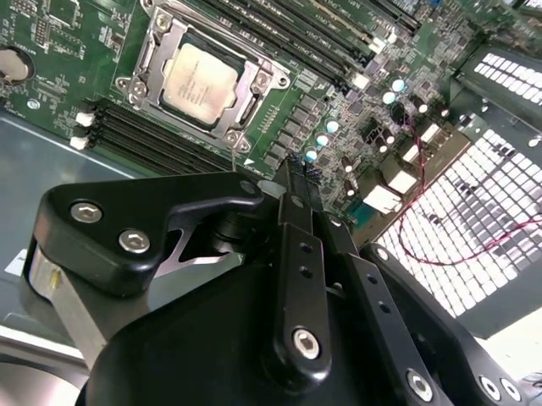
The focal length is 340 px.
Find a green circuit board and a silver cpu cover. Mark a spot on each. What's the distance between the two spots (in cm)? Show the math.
Green circuit board: at (81, 44), depth ~ 21.5 cm
Silver cpu cover: at (204, 84), depth ~ 21.9 cm
Offset across the image ~ 8.3 cm
Depth offset = 21.9 - 21.5 = 0.4 cm
Distance = sqrt(offset across the image**2 + depth offset**2) = sqrt(8.3**2 + 0.4**2) = 8.3 cm
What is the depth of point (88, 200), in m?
0.076
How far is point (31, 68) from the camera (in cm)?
22.2
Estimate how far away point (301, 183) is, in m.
0.143
